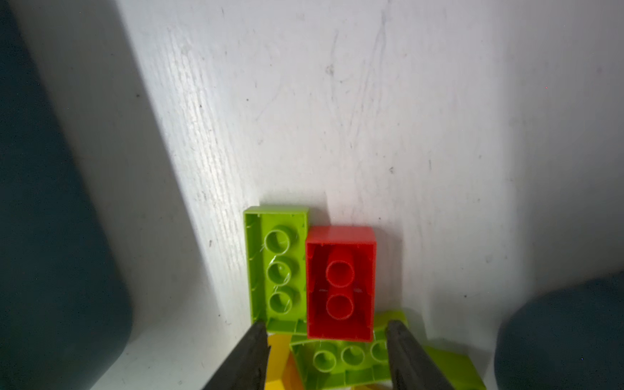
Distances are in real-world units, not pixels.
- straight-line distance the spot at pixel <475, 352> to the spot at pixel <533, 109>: 12.4 cm.
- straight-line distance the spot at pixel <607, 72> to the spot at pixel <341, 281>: 14.4 cm.
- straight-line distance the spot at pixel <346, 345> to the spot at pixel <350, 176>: 8.5 cm.
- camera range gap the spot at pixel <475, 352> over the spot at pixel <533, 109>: 2.7 cm.
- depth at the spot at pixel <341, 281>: 11.2 cm.
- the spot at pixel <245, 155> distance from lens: 12.8 cm.
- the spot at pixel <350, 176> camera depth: 12.2 cm.
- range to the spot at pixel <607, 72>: 9.7 cm.
